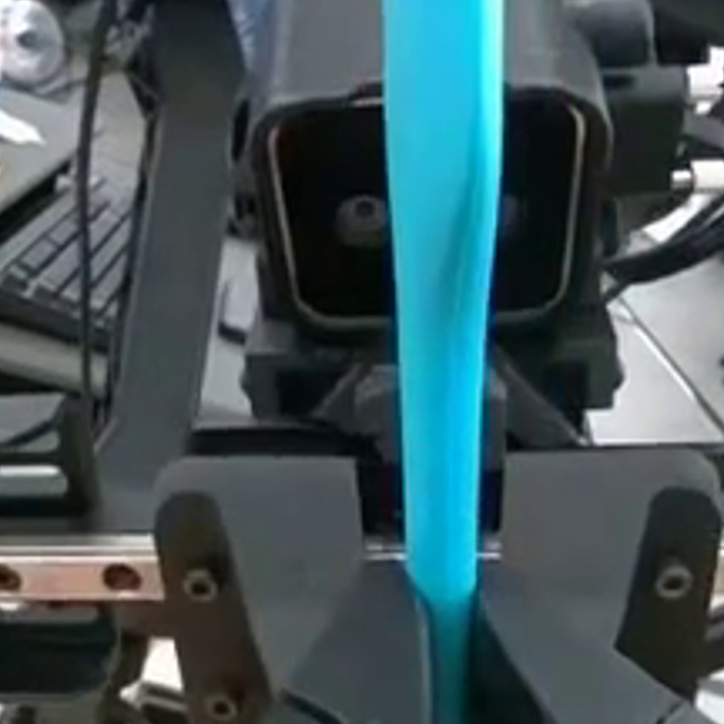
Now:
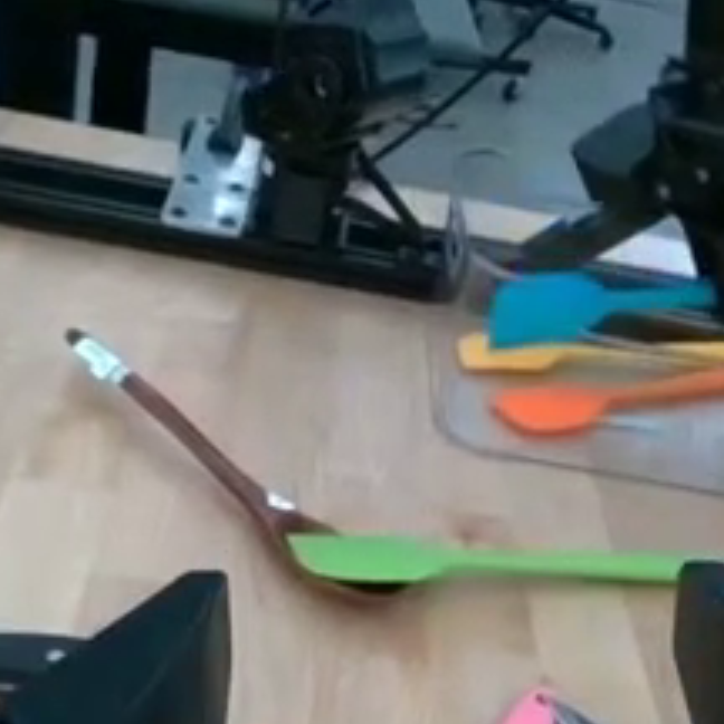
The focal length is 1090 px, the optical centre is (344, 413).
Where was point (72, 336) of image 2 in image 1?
out of view
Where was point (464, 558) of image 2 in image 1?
out of view
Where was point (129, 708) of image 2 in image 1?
on the gripper
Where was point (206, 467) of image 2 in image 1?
out of view
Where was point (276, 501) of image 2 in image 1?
out of view
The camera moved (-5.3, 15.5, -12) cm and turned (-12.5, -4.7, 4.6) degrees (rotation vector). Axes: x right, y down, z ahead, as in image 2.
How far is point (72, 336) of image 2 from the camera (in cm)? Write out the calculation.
In image 1: out of view, so can't triangulate
Depth by eye ≈ 54.4 cm
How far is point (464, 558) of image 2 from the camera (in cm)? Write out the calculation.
In image 1: out of view, so can't triangulate
Depth by eye ≈ 47.2 cm
